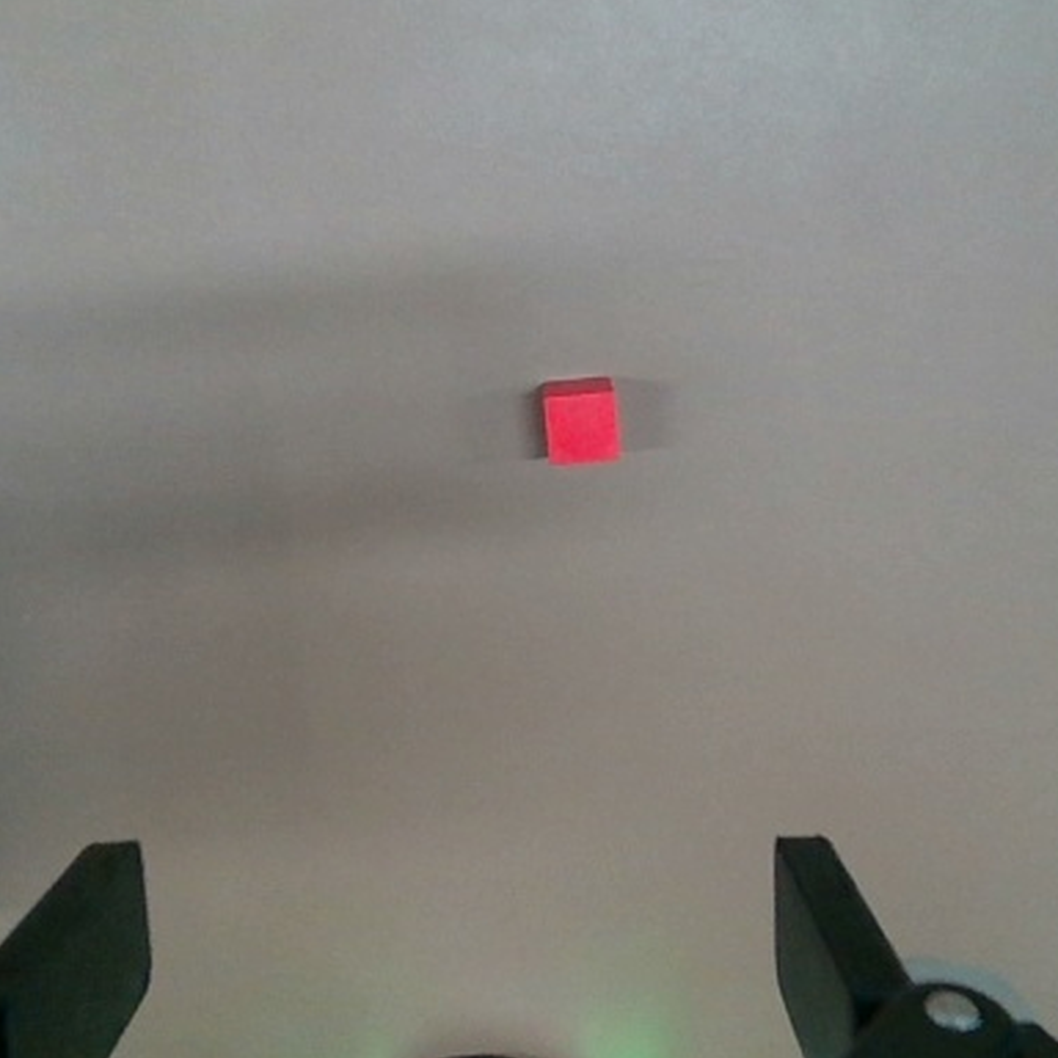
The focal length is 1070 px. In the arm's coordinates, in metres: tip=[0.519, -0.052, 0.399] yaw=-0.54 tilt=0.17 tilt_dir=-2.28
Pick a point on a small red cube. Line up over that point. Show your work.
Small red cube: at (585, 433)
Where the gripper would land: (524, 362)
Error right in the picture: about 0.030 m
Error up in the picture: about -0.030 m
Picture right, in the arm's axes = (cos(yaw), sin(yaw)) = (cos(-0.54), sin(-0.54)) = (0.858, -0.514)
Picture up, in the arm's axes = (-sin(yaw), cos(yaw)) = (0.514, 0.858)
Move = error right * picture right + error up * picture up = 0.030 * (0.858, -0.514) + (-0.030) * (0.514, 0.858) = (0.010, -0.041) m
Goal = tip + move = (0.519, -0.052) + (0.010, -0.041) = (0.529, -0.093) m
Length of the move = sqrt(0.010^2 + (-0.041)^2) = 0.042 m
Lined up to begin with (within 0.02 m)? 0.042 >= 0.02, so no
